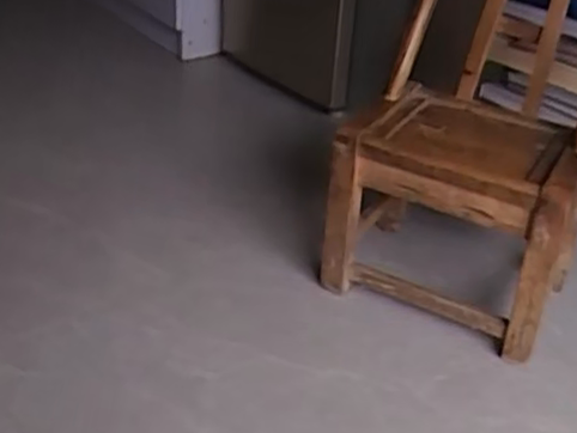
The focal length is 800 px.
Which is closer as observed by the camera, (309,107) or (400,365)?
(400,365)

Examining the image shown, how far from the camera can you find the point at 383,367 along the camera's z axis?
1280 millimetres

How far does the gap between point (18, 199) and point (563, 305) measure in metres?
1.123

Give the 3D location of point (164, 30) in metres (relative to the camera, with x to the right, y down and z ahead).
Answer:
(-0.357, -0.537, 2.278)

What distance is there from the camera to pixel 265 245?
1633 millimetres

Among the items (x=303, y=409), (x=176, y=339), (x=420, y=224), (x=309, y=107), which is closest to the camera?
(x=303, y=409)

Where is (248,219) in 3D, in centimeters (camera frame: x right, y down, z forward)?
(-8.5, 0.6, 169.3)

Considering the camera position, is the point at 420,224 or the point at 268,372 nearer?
the point at 268,372

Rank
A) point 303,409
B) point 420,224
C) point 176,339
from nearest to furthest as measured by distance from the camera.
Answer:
1. point 303,409
2. point 176,339
3. point 420,224

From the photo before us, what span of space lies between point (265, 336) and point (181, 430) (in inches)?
9.32

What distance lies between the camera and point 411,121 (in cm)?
135.3

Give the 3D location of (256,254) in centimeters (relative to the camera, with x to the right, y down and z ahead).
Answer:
(-6.3, 7.5, 159.3)

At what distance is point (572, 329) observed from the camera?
1.373 meters

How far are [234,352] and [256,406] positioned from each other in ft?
0.477

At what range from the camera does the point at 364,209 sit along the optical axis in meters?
1.500

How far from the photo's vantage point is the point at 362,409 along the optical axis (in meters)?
1.207

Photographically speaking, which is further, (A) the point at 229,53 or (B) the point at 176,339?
(A) the point at 229,53

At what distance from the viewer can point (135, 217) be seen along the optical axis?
1485 mm

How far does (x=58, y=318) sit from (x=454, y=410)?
675mm

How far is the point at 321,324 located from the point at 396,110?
1.286ft

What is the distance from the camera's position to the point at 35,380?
1.225 metres

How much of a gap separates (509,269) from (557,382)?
322 mm

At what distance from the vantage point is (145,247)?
1473mm
